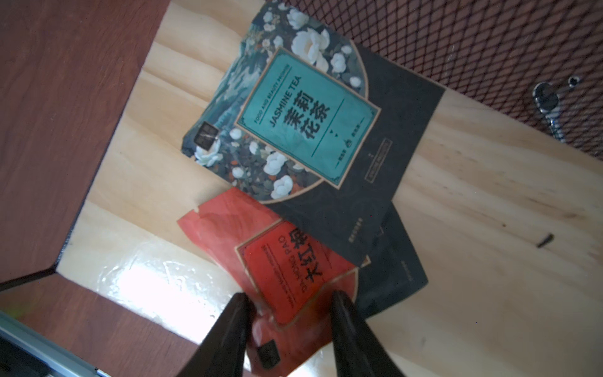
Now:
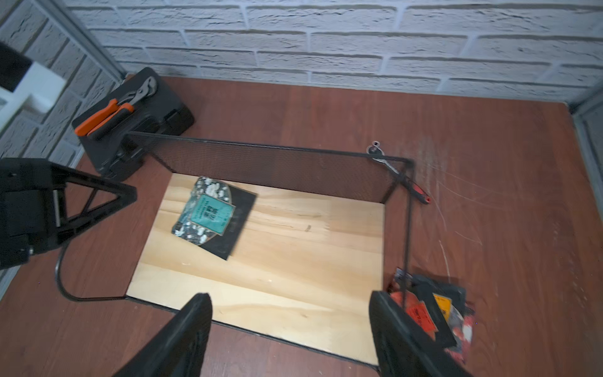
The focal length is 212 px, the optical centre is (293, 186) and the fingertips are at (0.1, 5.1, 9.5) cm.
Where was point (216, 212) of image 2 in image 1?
[324, 115]
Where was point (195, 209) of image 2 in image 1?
[259, 94]
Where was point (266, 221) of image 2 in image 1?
[439, 190]
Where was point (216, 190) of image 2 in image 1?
[323, 50]
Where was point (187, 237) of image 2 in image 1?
[232, 175]
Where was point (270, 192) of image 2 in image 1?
[463, 113]
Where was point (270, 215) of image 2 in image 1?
[453, 177]
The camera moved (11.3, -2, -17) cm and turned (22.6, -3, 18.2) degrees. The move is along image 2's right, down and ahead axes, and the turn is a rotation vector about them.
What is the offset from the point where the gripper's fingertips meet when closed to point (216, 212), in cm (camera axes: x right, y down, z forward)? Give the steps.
Same point in image 1: (324, 115)
Lens distortion: small
With the camera's turn undone = (324, 115) rotated by (-22.6, 3, -18.2) degrees = (324, 192)
Disparity in x = 324 - 216 = 108 px
Pixels from centre = 324 - 293 = 31 px
Depth = (focal length * move right - pixels from centre * move ahead) / disparity = (212 * 11.3 - 31 * (-17)) / 108 = (2395.6 - (-527)) / 108 = 2922.6 / 108 = 27.1 cm
Right of the camera: about -9.9 cm
Down from the camera: about 3.1 cm
Offset = (right, down, depth) - fingertips = (-9.9, 3.1, 27.1) - (0.1, 5.1, 9.5) = (-10.0, -2.0, 17.6) cm
Between the fingers? no
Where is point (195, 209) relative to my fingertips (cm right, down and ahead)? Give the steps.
Same point in image 1: (259, 94)
Lens distortion: small
With the camera's turn undone = (259, 94) rotated by (-22.6, 3, -18.2) degrees = (260, 194)
Disparity in x = 260 - 195 = 65 px
Pixels from centre = 260 - 293 = -33 px
Depth = (focal length * move right - pixels from centre * move ahead) / disparity = (212 * 11.3 - (-33) * (-17)) / 65 = (2395.6 - 561) / 65 = 1834.6 / 65 = 28.2 cm
Right of the camera: about -13.2 cm
Down from the camera: about 2.8 cm
Offset = (right, down, depth) - fingertips = (-13.2, 2.8, 28.2) - (0.1, 5.1, 9.5) = (-13.3, -2.3, 18.7) cm
Between the fingers? no
